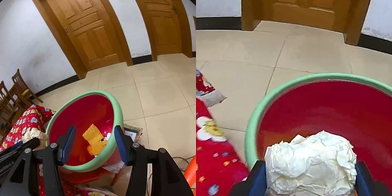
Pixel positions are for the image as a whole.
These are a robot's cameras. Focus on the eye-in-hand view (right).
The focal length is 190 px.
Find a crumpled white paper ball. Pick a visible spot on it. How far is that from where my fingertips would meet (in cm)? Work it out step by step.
Where the fingertips would meet: at (313, 165), depth: about 13.1 cm
Crumpled white paper ball: at (311, 174), depth: about 10.6 cm
Forward = object depth - fingertip depth = 10.6 - 13.1 = -2.5 cm
Right of the fingertips: about -0.1 cm
Down from the fingertips: about -0.1 cm
Distance = sqrt(forward^2 + right^2 + down^2) = sqrt((-2.5)^2 + (-0.1)^2 + (-0.1)^2) = 2.5 cm
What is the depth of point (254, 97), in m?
0.970
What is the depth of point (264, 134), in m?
0.239
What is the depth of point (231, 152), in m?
0.164
